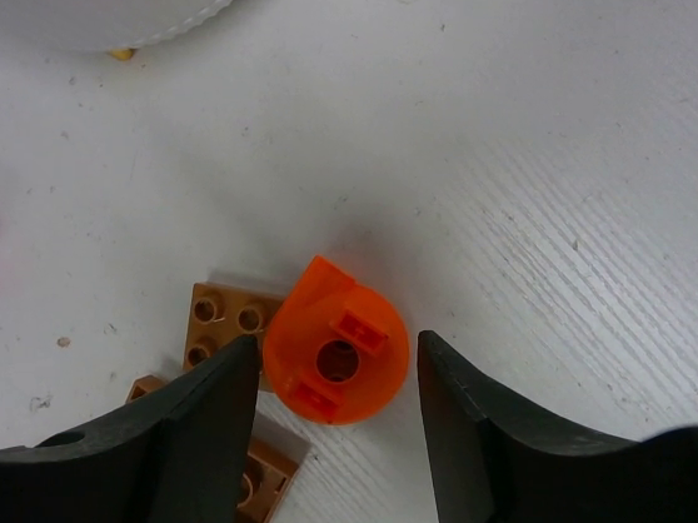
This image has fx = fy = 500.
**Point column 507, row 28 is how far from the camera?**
The depth of point column 507, row 28 is 16 centimetres.

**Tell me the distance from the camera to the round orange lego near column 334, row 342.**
From the viewpoint of this photo, the round orange lego near column 334, row 342 is 15 centimetres away.

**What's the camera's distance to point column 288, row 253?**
The picture puts point column 288, row 253 at a depth of 17 centimetres.

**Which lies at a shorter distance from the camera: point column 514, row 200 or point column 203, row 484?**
In the comparison between point column 514, row 200 and point column 203, row 484, the closer to the camera is point column 203, row 484.

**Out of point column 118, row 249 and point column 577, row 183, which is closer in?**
Of point column 577, row 183 and point column 118, row 249, the one nearer the lens is point column 577, row 183.

